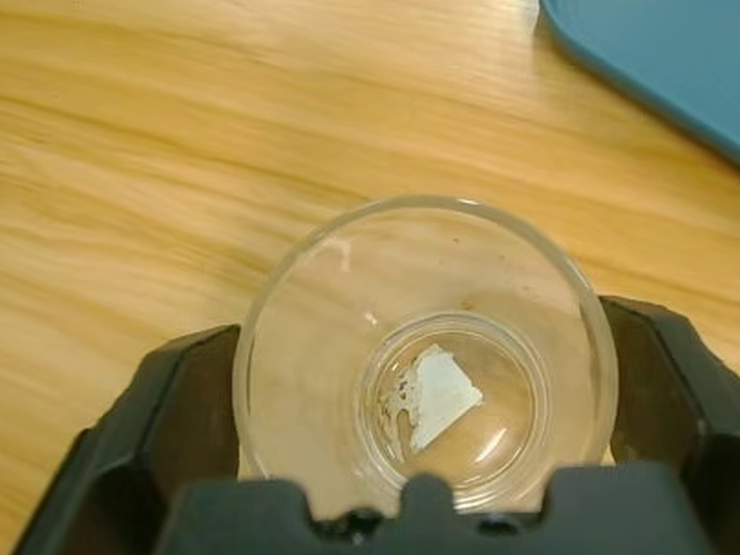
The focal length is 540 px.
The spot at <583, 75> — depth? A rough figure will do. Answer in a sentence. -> That's 200 mm.
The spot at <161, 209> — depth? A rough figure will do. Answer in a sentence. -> That's 225 mm.
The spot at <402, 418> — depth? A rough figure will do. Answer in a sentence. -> That's 171 mm.
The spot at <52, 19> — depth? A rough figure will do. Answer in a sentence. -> That's 268 mm.
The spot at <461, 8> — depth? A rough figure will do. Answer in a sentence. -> That's 220 mm.
